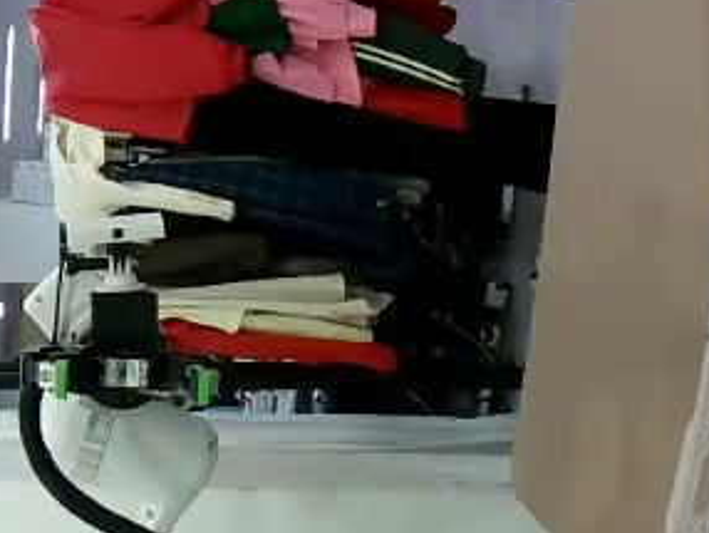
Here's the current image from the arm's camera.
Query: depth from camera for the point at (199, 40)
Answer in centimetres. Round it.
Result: 174
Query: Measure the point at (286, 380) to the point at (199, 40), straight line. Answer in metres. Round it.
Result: 0.88
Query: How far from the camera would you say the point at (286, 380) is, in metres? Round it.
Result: 2.21
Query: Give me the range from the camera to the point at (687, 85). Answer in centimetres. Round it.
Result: 75
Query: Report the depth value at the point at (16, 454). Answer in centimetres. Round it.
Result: 196
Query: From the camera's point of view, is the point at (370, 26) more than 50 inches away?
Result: yes
